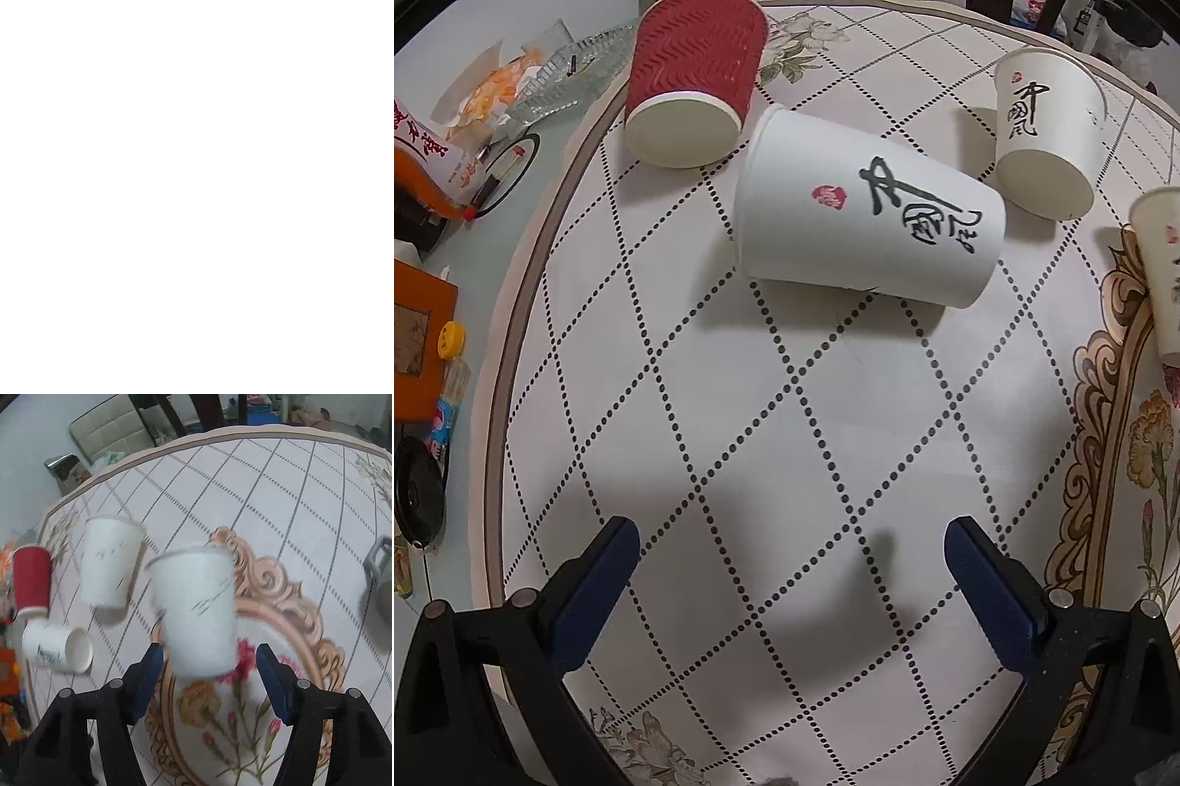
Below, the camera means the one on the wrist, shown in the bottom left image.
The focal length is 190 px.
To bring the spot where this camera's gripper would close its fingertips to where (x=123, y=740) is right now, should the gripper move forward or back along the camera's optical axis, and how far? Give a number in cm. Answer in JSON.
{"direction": "back", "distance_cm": 8.3}

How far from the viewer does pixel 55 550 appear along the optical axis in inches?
10.94

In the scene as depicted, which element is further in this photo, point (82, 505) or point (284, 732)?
point (82, 505)

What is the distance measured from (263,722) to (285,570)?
0.487ft

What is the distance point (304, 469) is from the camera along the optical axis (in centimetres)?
18.6

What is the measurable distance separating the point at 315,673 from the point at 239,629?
8.6 cm

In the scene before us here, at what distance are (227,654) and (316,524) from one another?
0.550 feet

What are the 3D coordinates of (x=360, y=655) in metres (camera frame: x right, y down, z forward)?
(0.162, 0.063, 0.122)

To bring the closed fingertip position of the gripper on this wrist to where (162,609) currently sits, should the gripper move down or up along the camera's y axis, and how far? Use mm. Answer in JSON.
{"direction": "up", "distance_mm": 30}

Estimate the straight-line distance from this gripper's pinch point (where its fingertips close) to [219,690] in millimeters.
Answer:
57

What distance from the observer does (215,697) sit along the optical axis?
15.2 centimetres

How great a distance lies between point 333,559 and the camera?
0.152 meters

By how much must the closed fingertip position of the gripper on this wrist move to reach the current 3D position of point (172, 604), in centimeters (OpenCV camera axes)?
(-2.5, -3.3, -0.8)

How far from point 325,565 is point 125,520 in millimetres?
202

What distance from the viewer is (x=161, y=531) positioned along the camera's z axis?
21.2 cm

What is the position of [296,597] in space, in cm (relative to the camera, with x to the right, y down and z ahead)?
(9.3, 0.6, 15.6)

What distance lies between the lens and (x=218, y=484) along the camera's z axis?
21.0cm

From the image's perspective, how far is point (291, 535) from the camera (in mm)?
170

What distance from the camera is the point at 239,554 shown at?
0.592 ft

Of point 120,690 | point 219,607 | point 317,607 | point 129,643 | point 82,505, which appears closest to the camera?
point 120,690

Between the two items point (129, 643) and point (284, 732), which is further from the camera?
point (129, 643)

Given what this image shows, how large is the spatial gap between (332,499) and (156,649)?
0.824 ft

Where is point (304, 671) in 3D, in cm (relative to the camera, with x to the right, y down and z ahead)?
(9.8, 7.3, 13.6)

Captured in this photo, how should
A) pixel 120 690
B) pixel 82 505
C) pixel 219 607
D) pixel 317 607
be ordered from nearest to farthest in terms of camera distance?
pixel 120 690, pixel 219 607, pixel 317 607, pixel 82 505

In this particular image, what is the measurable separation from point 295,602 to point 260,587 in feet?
0.121

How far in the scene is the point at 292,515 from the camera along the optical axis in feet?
0.575

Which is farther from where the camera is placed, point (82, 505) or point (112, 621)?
point (82, 505)
